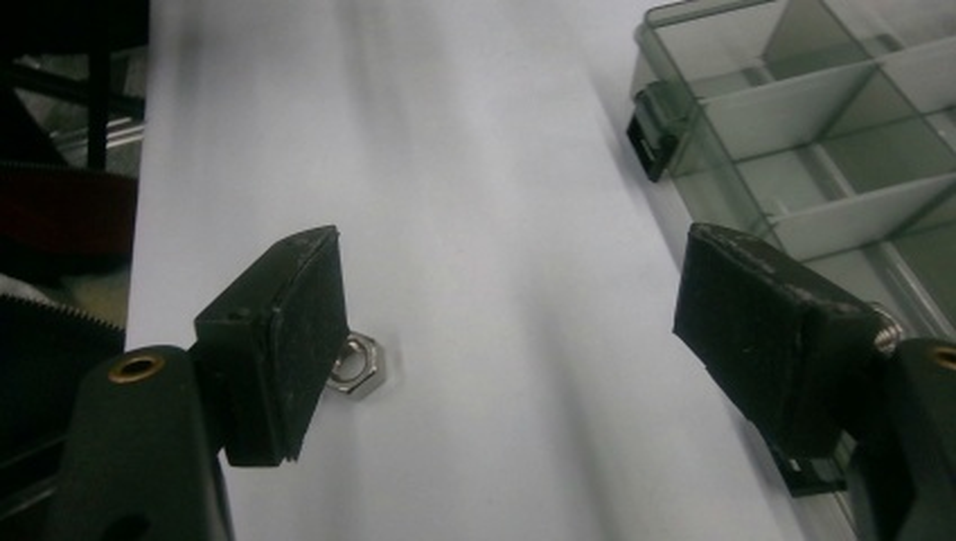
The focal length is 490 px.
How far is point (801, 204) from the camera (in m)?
0.19
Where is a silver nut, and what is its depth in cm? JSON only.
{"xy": [357, 377], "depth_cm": 16.4}
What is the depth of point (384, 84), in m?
0.24
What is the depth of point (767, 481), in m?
0.15
